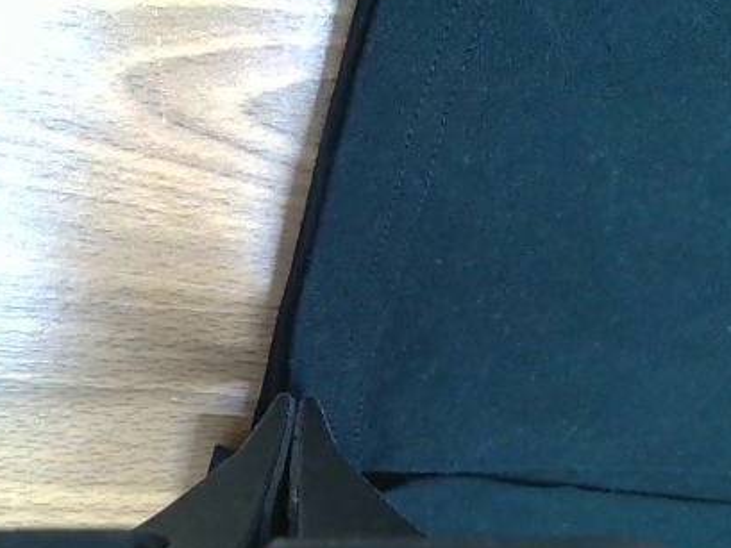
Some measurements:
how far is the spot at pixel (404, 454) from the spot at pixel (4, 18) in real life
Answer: Going straight from the spot at pixel (4, 18) to the spot at pixel (404, 454) covers 12.5 cm.
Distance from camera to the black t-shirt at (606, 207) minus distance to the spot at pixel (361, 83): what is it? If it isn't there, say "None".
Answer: With the spot at pixel (361, 83) set to zero depth, the black t-shirt at (606, 207) sits at 2.4 cm.
